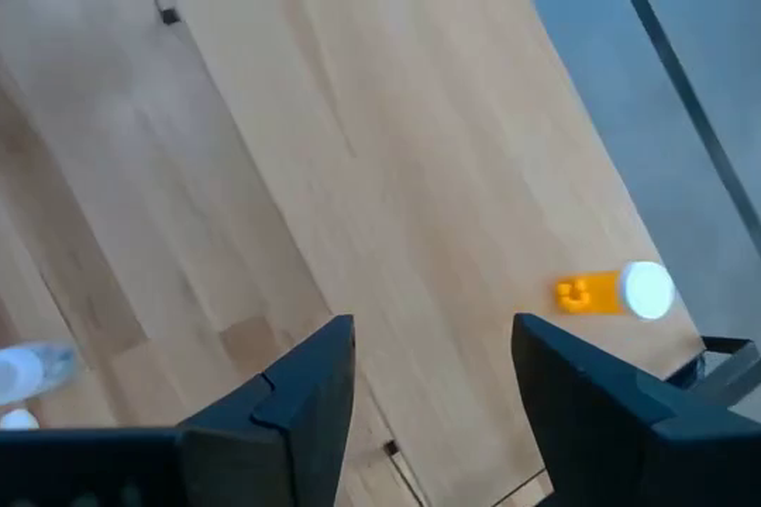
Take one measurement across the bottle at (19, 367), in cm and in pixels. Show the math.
Real span ≈ 3.1 cm
Endpoints: (16, 347), (26, 398)
Span in the image = √((26 - 16)² + (398 - 347)²) = 52 px
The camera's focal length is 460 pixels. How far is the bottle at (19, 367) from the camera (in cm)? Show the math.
Distance from the camera = focal length × real span / span in the image = 460 × 3.1 / 52 = 27.4 cm
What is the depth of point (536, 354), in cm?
9.0
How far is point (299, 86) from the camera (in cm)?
24.1
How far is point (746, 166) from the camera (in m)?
1.637
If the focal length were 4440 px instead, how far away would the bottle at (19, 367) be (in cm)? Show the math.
Distance from the camera = focal length × real span / span in the image = 4440 × 3.1 / 52 = 264.7 cm
